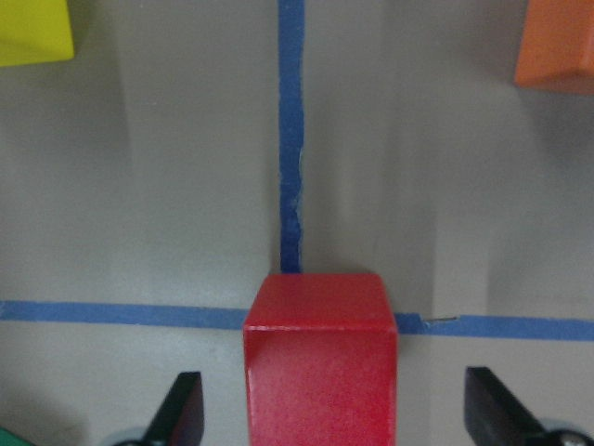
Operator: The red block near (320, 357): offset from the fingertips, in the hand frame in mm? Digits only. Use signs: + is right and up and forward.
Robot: [-5, +18, -22]
